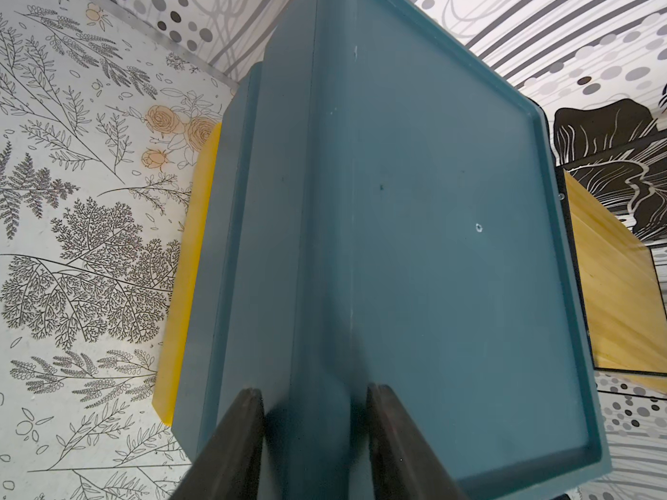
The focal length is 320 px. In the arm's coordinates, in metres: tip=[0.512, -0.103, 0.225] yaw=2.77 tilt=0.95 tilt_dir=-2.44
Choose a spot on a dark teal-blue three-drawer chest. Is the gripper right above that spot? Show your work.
Dark teal-blue three-drawer chest: pixel (441, 227)
Spot straight below the gripper: (310, 400)
Error right in the image ≈ 0.065 m
Error up in the image ≈ 0.059 m
Image right, in the arm's axes = (cos(yaw), sin(yaw)) = (cos(2.77), sin(2.77)) = (-0.932, 0.363)
Image up, in the arm's axes = (-sin(yaw), cos(yaw)) = (-0.363, -0.932)
Move = error right × image right + error up × image up = 0.065 × (-0.932, 0.363) + 0.059 × (-0.363, -0.932) = (-0.082, -0.031) m
Target = tip + move = (0.512, -0.103) + (-0.082, -0.031) = (0.430, -0.134) m
Distance to move = √((-0.082)² + (-0.031)²) = 0.088 m
Lined up (within 0.02 m)? 0.088 ≥ 0.02, so no
